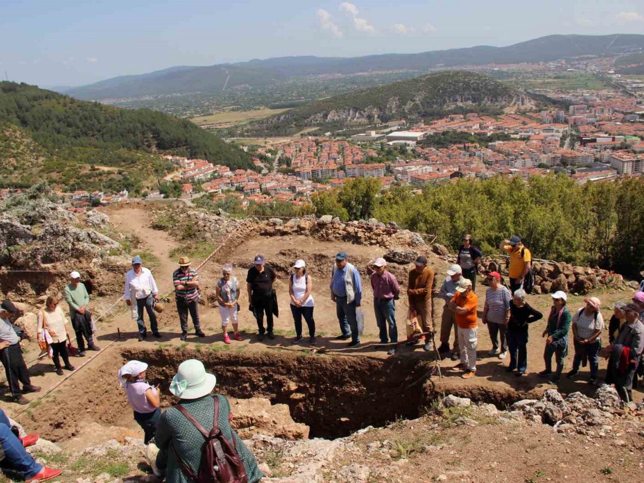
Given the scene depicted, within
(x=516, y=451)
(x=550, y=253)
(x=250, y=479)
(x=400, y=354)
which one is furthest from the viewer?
(x=550, y=253)

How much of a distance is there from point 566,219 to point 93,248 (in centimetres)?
1775

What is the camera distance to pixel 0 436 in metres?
5.17

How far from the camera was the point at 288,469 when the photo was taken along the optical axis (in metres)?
5.78

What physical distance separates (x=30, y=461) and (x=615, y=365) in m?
7.60

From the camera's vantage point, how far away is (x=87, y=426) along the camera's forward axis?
28.1 feet

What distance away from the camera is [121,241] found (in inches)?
612

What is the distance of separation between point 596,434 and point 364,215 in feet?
76.2

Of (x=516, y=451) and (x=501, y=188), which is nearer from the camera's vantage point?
(x=516, y=451)

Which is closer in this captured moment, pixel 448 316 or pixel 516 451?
pixel 516 451

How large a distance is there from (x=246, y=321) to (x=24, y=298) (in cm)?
714

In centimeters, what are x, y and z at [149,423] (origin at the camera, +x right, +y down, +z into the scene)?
(-212, 224, 594)

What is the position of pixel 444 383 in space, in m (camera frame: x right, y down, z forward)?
(2.00, 2.31, 7.79)

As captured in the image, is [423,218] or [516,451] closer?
[516,451]

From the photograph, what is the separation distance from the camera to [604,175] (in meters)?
69.3

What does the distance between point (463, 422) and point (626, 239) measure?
52.6 feet

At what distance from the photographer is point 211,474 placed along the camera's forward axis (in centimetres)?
378

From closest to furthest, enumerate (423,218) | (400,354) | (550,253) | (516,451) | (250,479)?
(250,479) → (516,451) → (400,354) → (550,253) → (423,218)

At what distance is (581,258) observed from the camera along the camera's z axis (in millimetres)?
17395

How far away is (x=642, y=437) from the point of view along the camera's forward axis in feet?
17.9

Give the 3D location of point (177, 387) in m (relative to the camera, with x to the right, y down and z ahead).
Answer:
(-1.19, 1.20, 3.96)

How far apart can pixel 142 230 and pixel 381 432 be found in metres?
12.9

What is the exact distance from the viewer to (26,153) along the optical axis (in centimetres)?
4956
